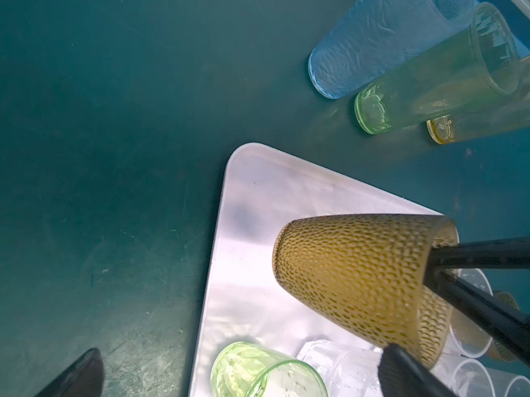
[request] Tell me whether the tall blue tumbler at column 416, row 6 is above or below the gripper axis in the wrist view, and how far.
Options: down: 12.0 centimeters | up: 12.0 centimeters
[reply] up: 12.0 centimeters
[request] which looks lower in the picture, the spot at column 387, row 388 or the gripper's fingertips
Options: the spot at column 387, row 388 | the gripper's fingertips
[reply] the spot at column 387, row 388
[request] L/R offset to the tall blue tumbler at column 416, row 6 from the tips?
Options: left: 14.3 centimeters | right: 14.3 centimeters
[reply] right: 14.3 centimeters
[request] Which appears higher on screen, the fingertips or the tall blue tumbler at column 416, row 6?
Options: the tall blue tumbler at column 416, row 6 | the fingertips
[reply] the tall blue tumbler at column 416, row 6
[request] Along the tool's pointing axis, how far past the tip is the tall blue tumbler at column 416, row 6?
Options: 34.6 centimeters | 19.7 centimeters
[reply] 19.7 centimeters
